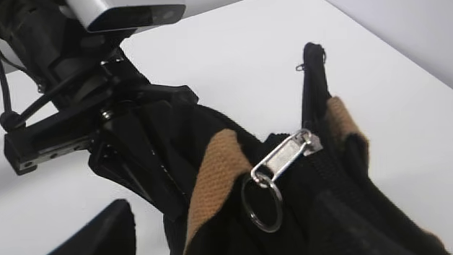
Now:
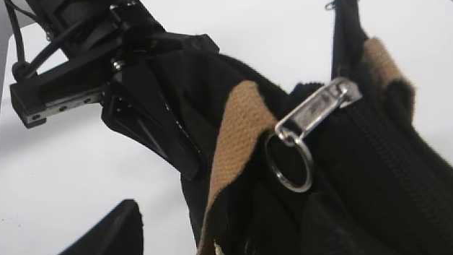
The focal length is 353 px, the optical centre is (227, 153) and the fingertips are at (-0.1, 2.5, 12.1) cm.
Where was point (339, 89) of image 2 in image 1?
[303, 139]
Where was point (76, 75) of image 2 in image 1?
[68, 124]
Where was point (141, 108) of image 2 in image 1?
[129, 154]
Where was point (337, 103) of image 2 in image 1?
[302, 151]
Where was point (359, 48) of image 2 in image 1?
[323, 104]
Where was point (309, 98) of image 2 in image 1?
[279, 146]
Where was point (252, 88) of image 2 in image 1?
[231, 136]
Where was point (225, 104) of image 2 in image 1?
[206, 147]
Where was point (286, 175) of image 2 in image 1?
[259, 216]
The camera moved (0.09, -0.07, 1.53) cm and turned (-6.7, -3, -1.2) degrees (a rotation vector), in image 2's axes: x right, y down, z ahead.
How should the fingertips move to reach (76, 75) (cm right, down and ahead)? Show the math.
Match in image 1: (68, 124)
Lens distortion: small
With the camera's turn undone = (68, 124) rotated by (6.7, 3, 1.2) degrees = (88, 80)
Shift in x = 88 - 76 = 12 px
Pixels from centre = 88 - 227 = -139 px
Depth = (focal length * move right - pixels from centre * move ahead) / shift = (353 * 0.09 - (-139) * 1.53) / 12 = (31.77 - (-212.67)) / 12 = 244.44 / 12 = 20.4 cm
Right of the camera ≈ -8.6 cm
Down from the camera ≈ -4.4 cm
From the fingertips = (right, down, depth) - fingertips = (-8.6, -4.4, 20.4) - (-0.1, 2.5, 12.1) = (-8.5, -6.9, 8.3) cm
Between the fingers? no
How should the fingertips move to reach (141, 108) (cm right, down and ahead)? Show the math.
Match in image 1: (129, 154)
Lens distortion: small
With the camera's turn undone = (129, 154) rotated by (6.7, 3, 1.2) degrees = (148, 111)
Shift in x = 148 - 141 = 7 px, too small to triangulate
Estimated depth ≈ 19.1 cm
Right of the camera = (x - centre x) * depth / focal length = (141 - 227) * 19.1 / 353 = -4.7 cm
Down from the camera = (y - centre y) * depth / focal length = (108 - 153) * 19.1 / 353 = -2.4 cm
From the fingertips = (right, down, depth) - fingertips = (-4.7, -2.4, 19.1) - (-0.1, 2.5, 12.1) = (-4.6, -4.9, 7.0) cm
Between the fingers? no
